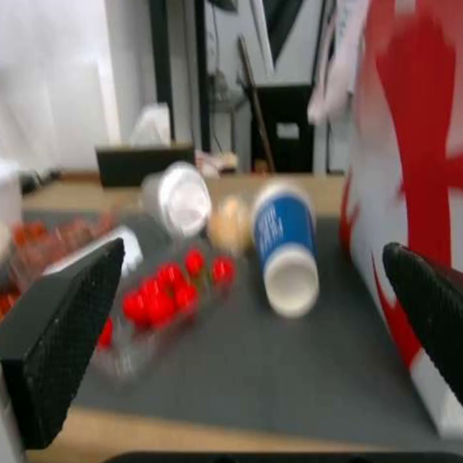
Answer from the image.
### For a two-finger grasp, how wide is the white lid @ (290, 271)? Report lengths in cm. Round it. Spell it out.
six centimetres

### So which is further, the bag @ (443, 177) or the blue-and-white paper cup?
the blue-and-white paper cup

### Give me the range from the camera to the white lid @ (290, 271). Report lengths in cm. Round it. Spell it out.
thirty-four centimetres

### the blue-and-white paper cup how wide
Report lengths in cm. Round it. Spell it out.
seven centimetres

